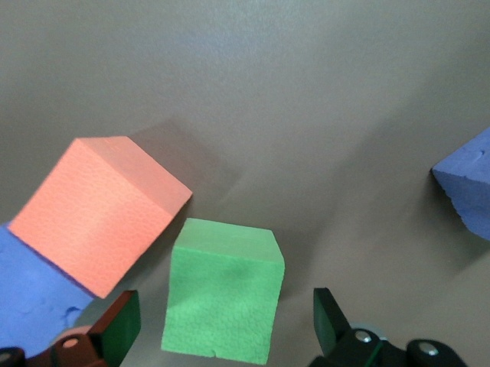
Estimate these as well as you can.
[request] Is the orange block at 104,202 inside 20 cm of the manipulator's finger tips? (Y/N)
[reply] Y
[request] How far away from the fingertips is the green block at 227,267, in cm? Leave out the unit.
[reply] 2.1
